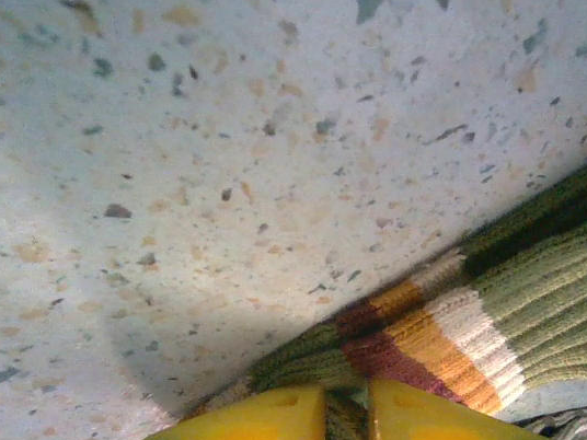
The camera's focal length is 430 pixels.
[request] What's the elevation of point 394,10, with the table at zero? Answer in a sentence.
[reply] It's 0.0cm up.
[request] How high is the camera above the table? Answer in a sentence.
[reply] It's 4.9cm up.
